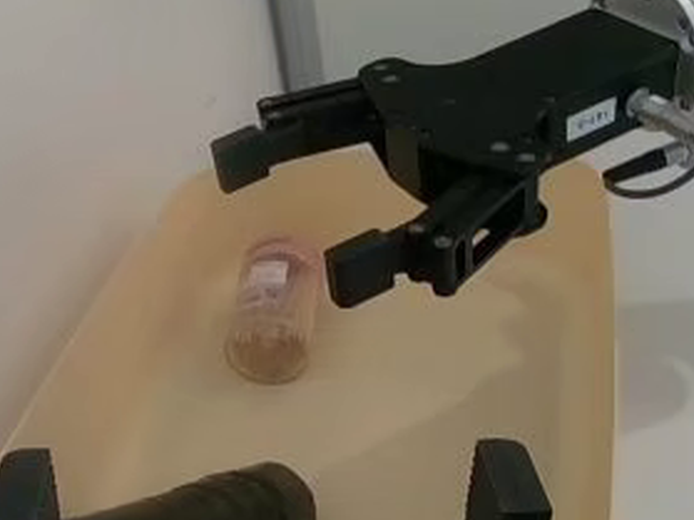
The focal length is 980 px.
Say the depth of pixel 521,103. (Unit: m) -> The depth is 0.318 m.
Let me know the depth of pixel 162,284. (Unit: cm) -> 56.4 cm or so.
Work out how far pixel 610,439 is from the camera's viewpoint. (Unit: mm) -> 379 mm or so.
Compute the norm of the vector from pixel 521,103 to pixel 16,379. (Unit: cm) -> The distance is about 28.2 cm.
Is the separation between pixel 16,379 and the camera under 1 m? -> yes
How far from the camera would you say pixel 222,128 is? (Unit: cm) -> It's about 75.2 cm away.
